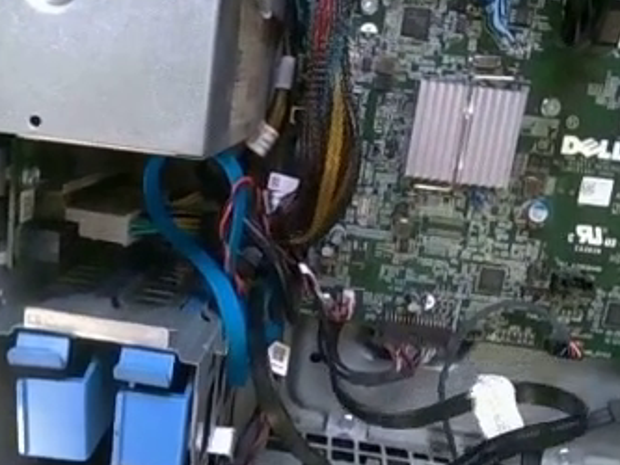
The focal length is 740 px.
Can you tell how far the spot at <531, 34> is from the camera (cm)? 31.7 cm
What depth does the camera see the spot at <395, 28> at (cm)? 31.9 cm
Checking: how far is the spot at <127, 289> from my camera right now (cm)? 23.8 cm
Looking at this photo, what's the depth of the spot at <516, 257> (cm)? 33.6 cm
Has the spot at <40, 134> got more than 40 cm of space between it and the camera? no
Tell me the distance from the viewpoint to the spot at <525, 224>. Use cm. 33.2 cm
